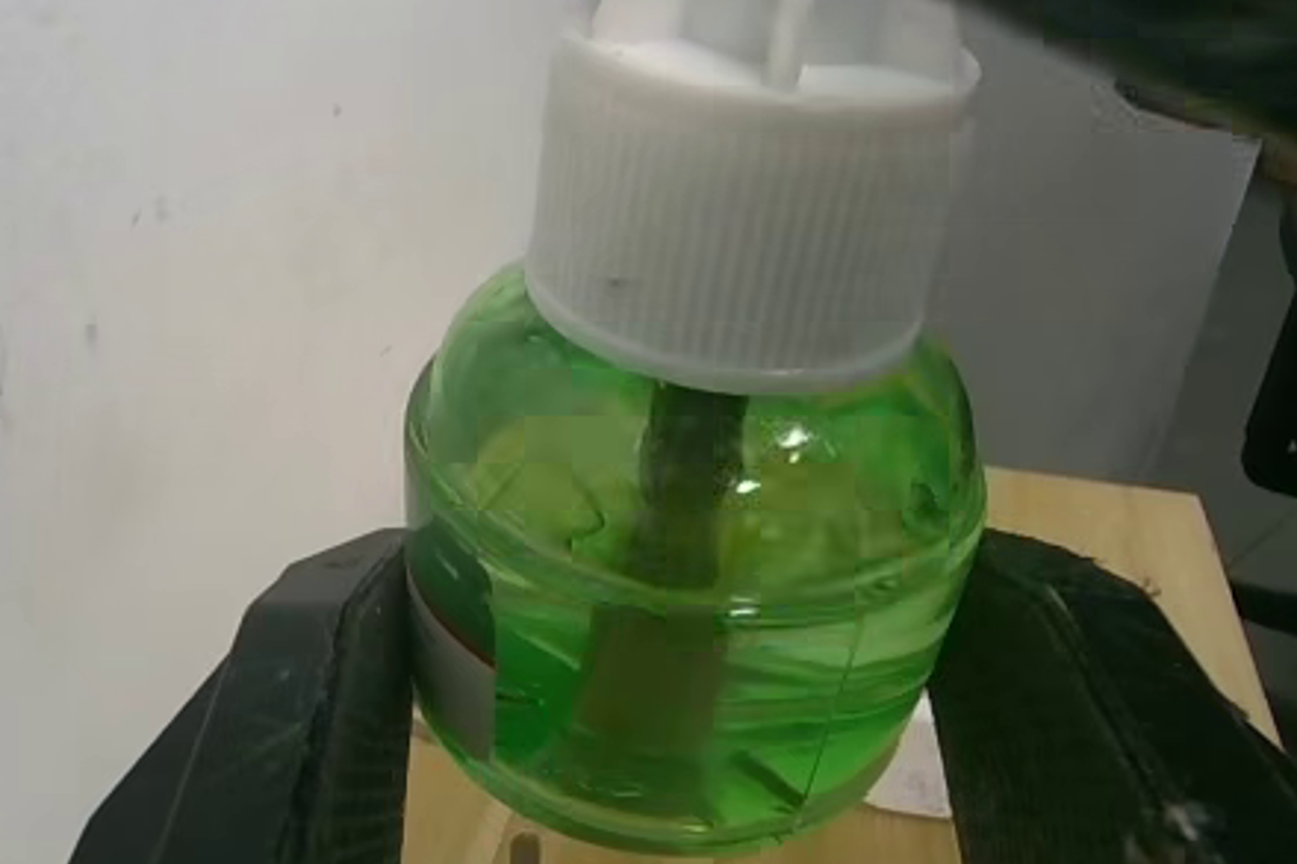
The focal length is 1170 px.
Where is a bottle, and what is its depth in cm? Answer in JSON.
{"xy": [700, 479], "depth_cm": 7.0}
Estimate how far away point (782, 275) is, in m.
0.064
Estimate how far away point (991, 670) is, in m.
0.081
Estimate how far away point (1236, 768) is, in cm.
6.2
